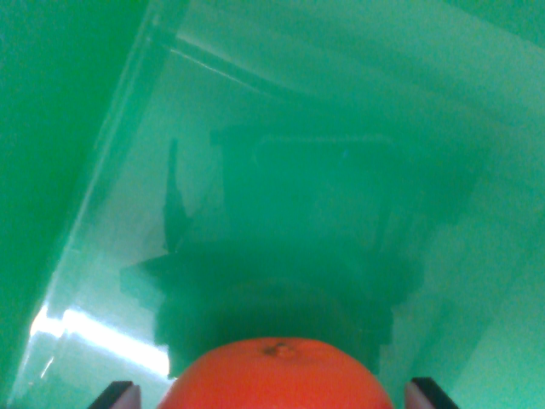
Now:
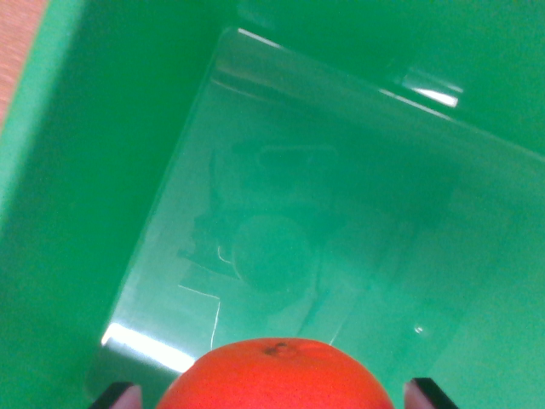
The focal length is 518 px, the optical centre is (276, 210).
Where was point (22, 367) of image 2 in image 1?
out of view
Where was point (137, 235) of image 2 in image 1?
[57, 216]
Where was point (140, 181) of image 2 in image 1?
[44, 101]
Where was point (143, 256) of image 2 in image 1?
[71, 254]
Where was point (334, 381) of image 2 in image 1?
moved
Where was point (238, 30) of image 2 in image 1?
out of view
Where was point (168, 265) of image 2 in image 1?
[115, 271]
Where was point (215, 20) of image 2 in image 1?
out of view
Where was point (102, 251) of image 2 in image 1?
out of view
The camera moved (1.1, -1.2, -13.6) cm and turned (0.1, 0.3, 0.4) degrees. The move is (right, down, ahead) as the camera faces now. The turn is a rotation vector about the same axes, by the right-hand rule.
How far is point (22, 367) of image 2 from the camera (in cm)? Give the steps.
In image 1: out of view, so can't triangulate
Depth ≈ 22.8 cm
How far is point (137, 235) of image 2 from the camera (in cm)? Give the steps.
In image 1: (57, 216)
Lens distortion: small
With the camera's turn undone = (57, 216) rotated by (-0.1, -0.3, -0.4) degrees = (54, 218)
Disparity in x = 54 - 137 = -83 px
Pixels from centre = 54 - 276 = -222 px
Depth = (focal length × move right - pixels from centre × move ahead) / disparity = (518 × 1.1 - (-222) × (-13.6)) / (-83) = (569.8 - 3019.2) / (-83) = -2449.4 / (-83) = 29.5 cm
